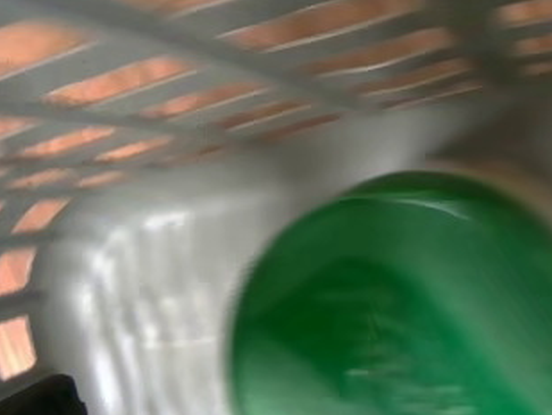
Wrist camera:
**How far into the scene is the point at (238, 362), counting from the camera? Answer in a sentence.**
The point at (238, 362) lies at roughly 10.3 centimetres from the camera.

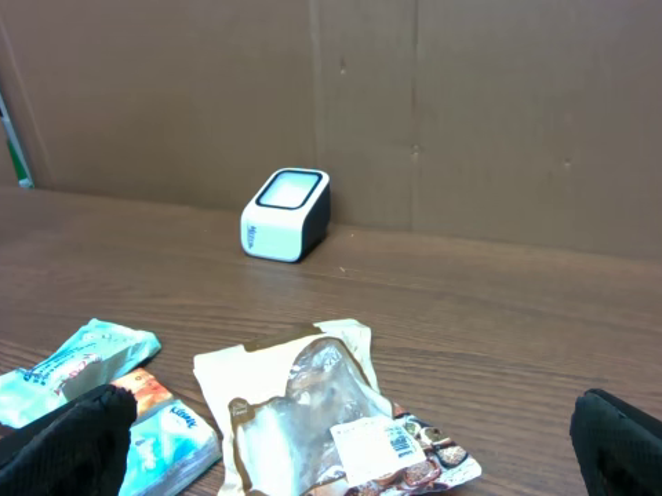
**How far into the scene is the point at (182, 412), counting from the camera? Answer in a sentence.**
The point at (182, 412) lies at roughly 31.3 centimetres from the camera.

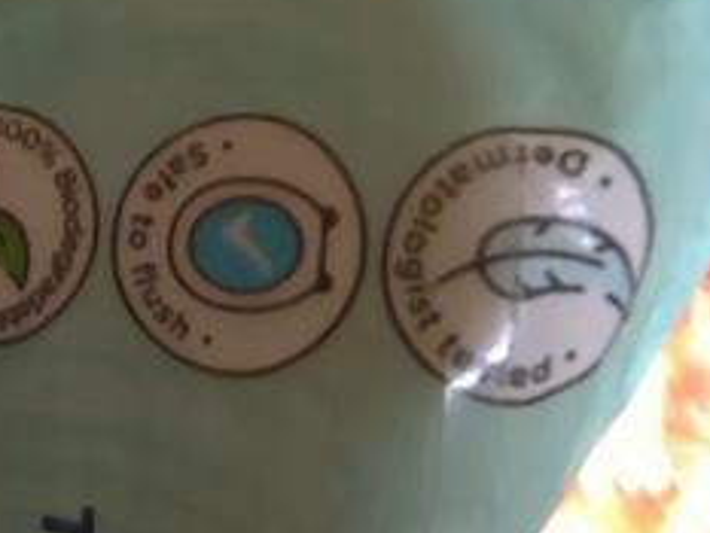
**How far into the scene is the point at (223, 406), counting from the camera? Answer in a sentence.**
The point at (223, 406) lies at roughly 5.8 centimetres from the camera.

